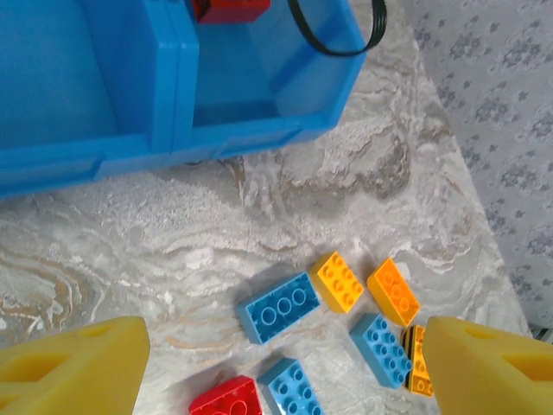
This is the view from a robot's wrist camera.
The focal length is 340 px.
Out of the orange brick located at (393, 291) and the yellow brick located at (339, 281), which is farther from where the gripper's fingertips are? orange brick
From the camera's view, to reach the blue brick located at (278, 307), which way must the orange brick located at (393, 291) travel horizontally? left
